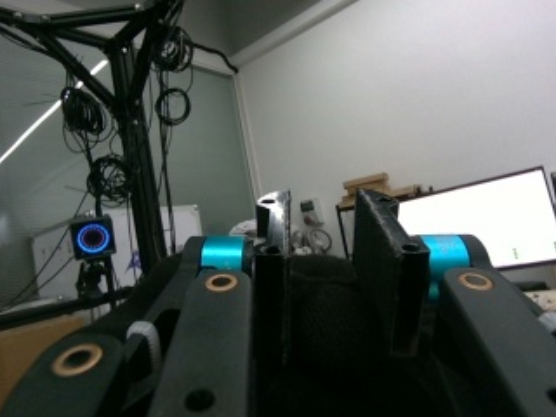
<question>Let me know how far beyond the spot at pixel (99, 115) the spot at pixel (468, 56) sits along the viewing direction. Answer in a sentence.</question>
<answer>Relative to the camera, the spot at pixel (468, 56) is deeper than the spot at pixel (99, 115) by 1.27 meters.</answer>
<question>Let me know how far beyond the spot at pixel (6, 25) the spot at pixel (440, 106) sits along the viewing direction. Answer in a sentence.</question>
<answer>Relative to the camera, the spot at pixel (440, 106) is deeper than the spot at pixel (6, 25) by 1.52 meters.</answer>
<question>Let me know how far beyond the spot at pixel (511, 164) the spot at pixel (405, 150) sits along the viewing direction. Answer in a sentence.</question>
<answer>Relative to the camera, the spot at pixel (405, 150) is deeper than the spot at pixel (511, 164) by 0.44 meters.</answer>
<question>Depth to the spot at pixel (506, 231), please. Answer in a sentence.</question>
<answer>The distance between the lens and the spot at pixel (506, 231) is 1.43 meters.</answer>
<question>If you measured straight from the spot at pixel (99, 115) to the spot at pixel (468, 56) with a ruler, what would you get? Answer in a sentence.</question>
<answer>The distance of the spot at pixel (99, 115) from the spot at pixel (468, 56) is about 2.53 meters.</answer>
